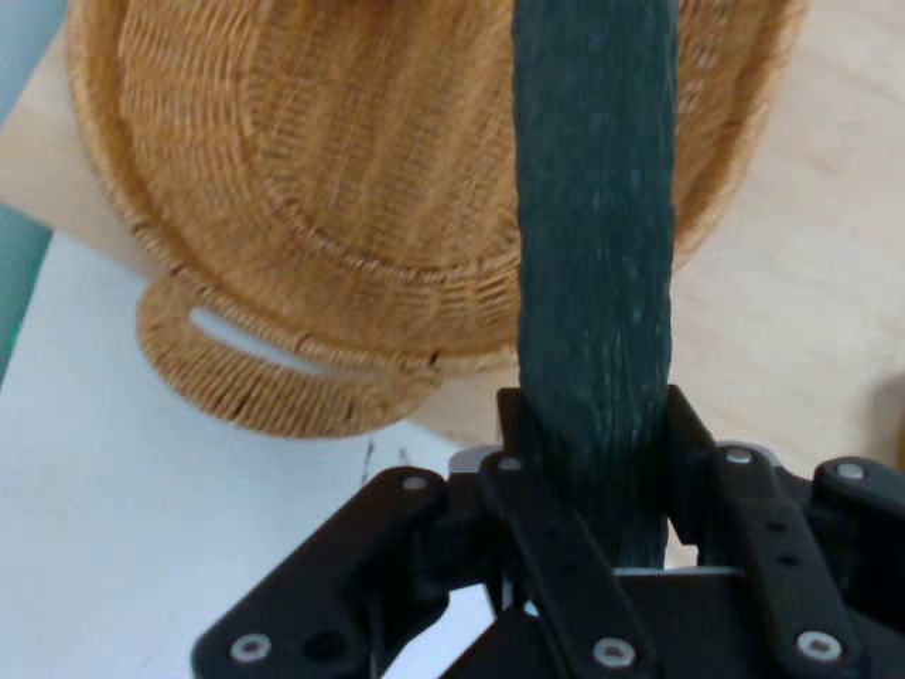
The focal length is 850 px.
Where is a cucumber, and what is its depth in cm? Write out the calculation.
Position in the image: (594, 241)
Edges: (521, 283), (669, 283)
Span in pixels = 669 - 521 = 148 px
Actual span ≈ 3.0 cm
Depth = focal length * actual span / span in pixels = 850 * 3.0 / 148 = 17.2 cm
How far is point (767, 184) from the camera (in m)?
0.39
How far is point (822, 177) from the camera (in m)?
0.39
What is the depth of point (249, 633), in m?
0.10
